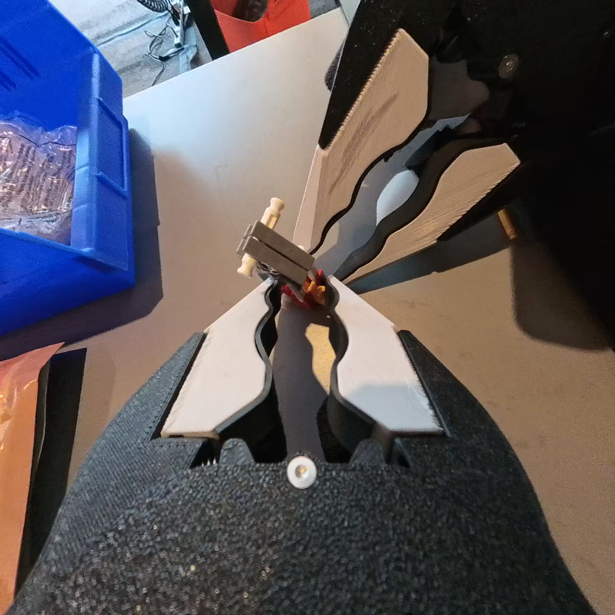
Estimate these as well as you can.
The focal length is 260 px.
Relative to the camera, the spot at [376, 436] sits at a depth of 0.064 meters.
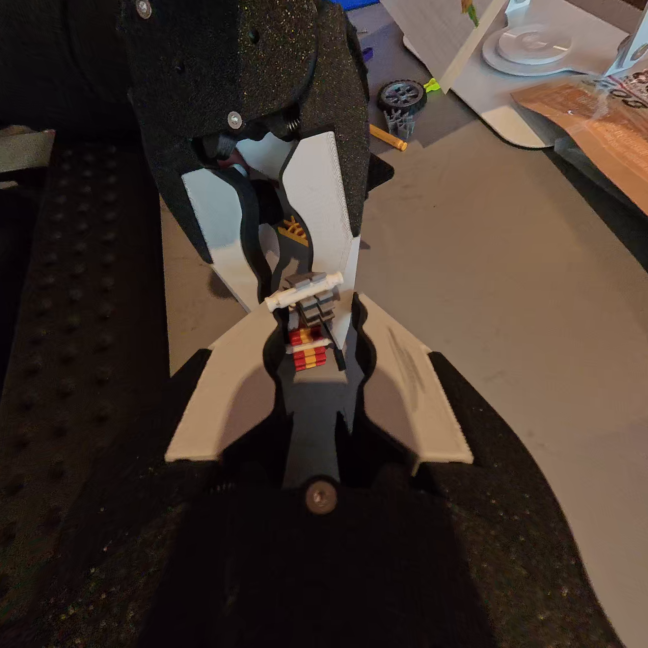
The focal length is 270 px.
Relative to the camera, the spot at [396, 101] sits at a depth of 0.256 meters.
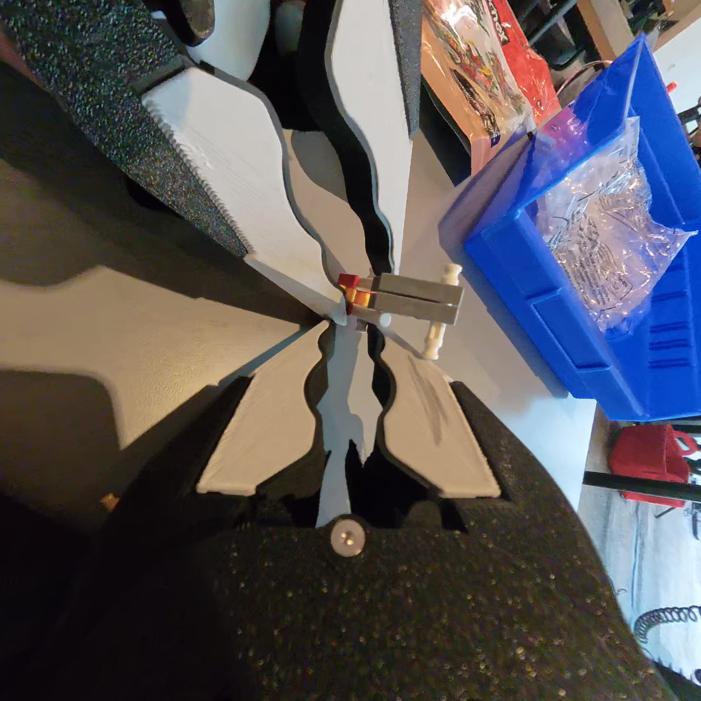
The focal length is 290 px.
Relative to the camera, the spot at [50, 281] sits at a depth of 0.100 meters.
